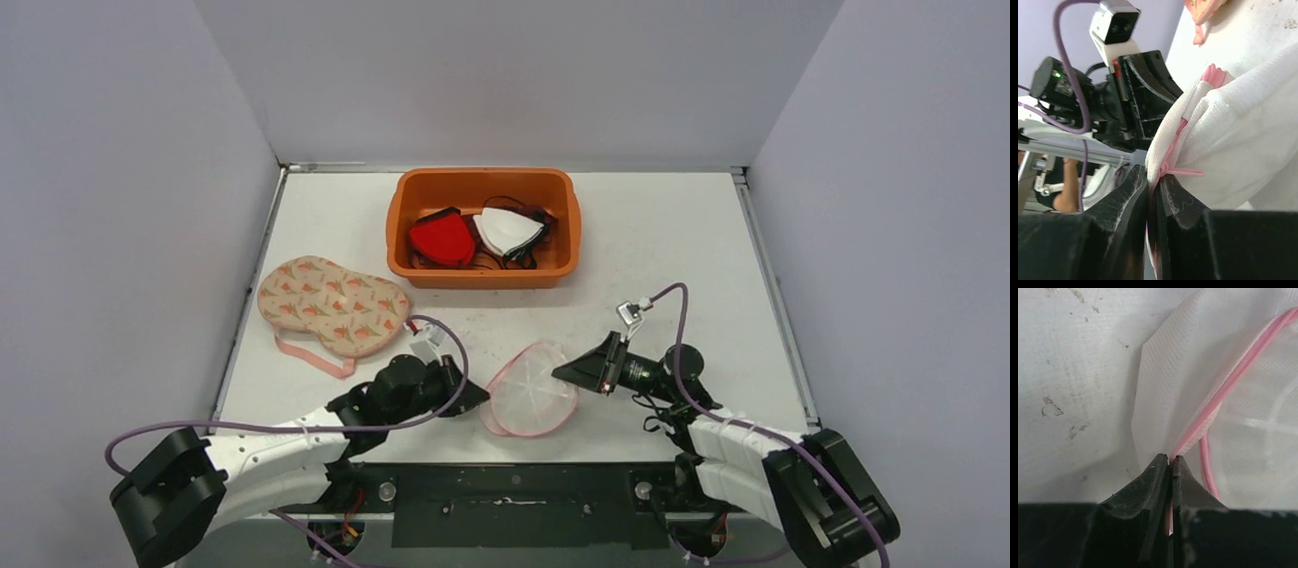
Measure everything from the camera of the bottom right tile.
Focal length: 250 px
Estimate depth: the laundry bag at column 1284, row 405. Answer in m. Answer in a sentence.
From the viewpoint of this photo, the laundry bag at column 1284, row 405 is 0.139 m away.
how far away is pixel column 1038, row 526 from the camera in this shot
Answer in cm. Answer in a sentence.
From the lens, pixel column 1038, row 526 is about 3.3 cm away.
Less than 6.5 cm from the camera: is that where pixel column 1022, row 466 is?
nope
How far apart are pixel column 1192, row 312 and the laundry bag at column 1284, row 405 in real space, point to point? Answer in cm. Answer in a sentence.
Taking depth into account, pixel column 1192, row 312 and the laundry bag at column 1284, row 405 are 8.5 cm apart.
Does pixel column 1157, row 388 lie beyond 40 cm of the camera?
nope
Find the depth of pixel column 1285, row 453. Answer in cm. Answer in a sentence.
The estimated depth of pixel column 1285, row 453 from the camera is 14.5 cm.
